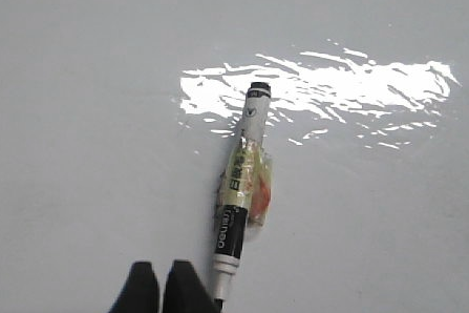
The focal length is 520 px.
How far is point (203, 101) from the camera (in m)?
0.337
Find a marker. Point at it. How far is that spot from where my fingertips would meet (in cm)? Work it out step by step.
Where the fingertips would meet: pixel (159, 298), depth ≈ 11.6 cm
Marker: pixel (240, 180), depth ≈ 29.2 cm
Forward = object depth - fingertip depth = 29.2 - 11.6 = 17.6 cm
Right of the fingertips ≈ 4.5 cm
Down from the fingertips ≈ -1.7 cm
Straight-line distance = √(forward² + right² + down²) = √(17.6² + 4.5² + (-1.7)²) = 18.2 cm
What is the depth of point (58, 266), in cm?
29.5
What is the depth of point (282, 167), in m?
0.322
